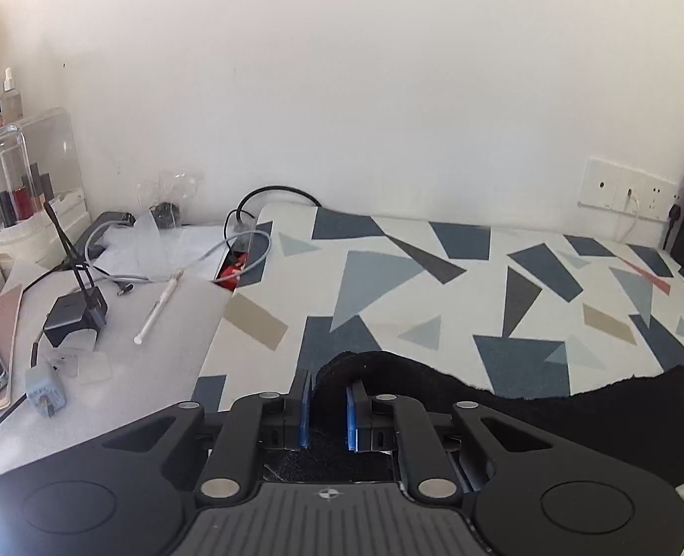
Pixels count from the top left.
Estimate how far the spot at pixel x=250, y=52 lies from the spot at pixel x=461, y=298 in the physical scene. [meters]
0.438 m

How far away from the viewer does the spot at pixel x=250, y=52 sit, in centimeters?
44.9 cm

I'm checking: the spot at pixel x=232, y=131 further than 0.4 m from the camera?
Yes

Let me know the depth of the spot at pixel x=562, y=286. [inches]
18.1 in

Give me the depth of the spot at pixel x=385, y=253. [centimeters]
50.2 cm

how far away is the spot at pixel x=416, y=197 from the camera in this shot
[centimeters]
57.7 cm

